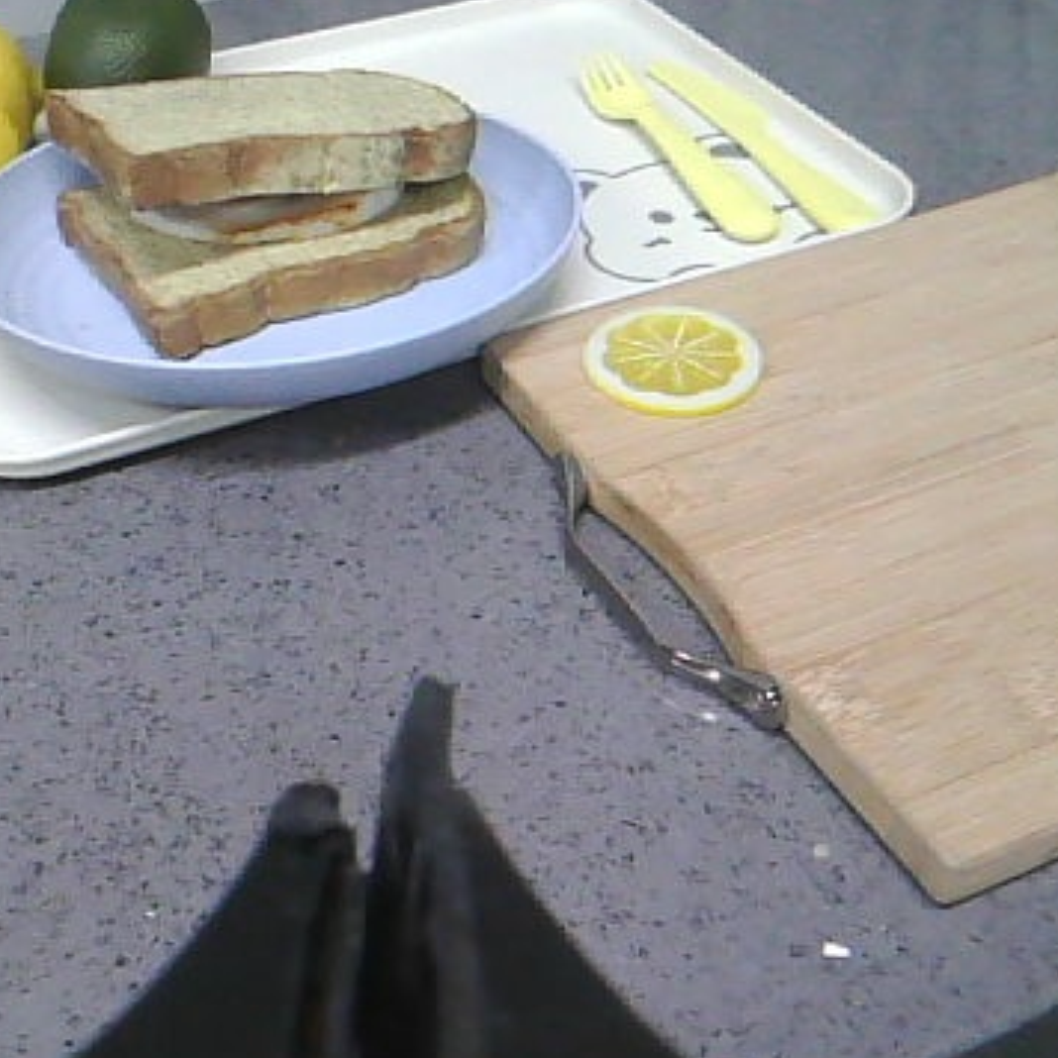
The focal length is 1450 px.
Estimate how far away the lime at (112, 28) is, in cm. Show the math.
True span ≈ 6.4 cm
Endpoints: (54, 28), (209, 28)
Span in the image = 209 - 54 = 155 px
Distance from the camera = focal length · true span / span in the image = 1450 · 6.4 / 155 = 59.9 cm
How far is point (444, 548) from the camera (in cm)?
43.9
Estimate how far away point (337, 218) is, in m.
0.51
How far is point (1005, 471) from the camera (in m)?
0.43
